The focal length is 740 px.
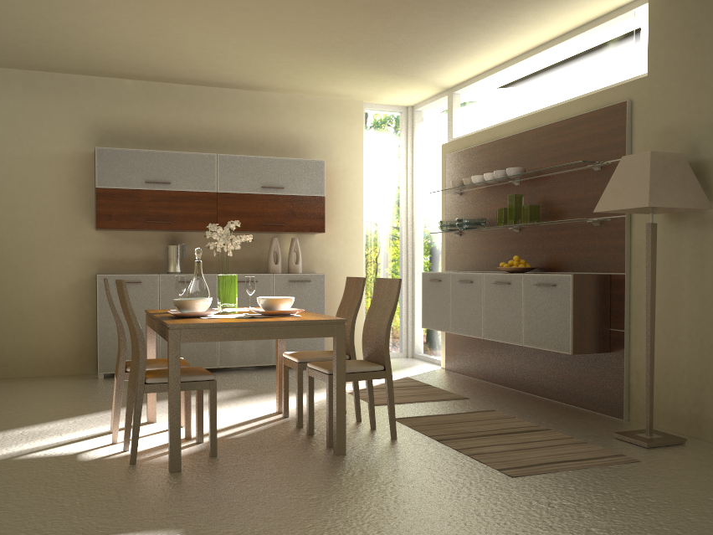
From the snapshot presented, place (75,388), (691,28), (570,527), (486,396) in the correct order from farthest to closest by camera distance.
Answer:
1. (75,388)
2. (486,396)
3. (691,28)
4. (570,527)

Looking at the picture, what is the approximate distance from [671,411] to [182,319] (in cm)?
318

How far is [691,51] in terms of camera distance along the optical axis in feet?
15.3

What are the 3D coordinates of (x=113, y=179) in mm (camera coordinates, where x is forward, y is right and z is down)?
(7317, -2356, -850)

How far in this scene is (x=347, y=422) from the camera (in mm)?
5184

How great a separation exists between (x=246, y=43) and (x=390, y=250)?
10.7ft

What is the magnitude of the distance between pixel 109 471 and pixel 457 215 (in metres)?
4.54

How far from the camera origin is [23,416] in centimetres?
547

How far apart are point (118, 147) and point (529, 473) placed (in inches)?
219

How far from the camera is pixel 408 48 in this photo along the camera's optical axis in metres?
6.54

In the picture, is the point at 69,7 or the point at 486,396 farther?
the point at 486,396

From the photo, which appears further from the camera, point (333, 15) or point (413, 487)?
point (333, 15)

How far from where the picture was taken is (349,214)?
8.53 metres

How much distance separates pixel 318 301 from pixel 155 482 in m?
4.38

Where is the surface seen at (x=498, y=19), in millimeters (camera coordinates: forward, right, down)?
(5744, 1096, -1910)

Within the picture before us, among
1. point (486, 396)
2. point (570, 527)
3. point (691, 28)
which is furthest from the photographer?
point (486, 396)

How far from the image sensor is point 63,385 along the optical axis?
6.89m

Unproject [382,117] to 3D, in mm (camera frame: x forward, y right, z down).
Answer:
(8797, 303, -1764)

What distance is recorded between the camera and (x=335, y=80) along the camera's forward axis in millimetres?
7677

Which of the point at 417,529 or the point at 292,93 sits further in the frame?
the point at 292,93

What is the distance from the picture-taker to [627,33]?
5.40 m

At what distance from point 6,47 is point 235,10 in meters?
2.37

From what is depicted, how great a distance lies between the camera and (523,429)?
16.1ft
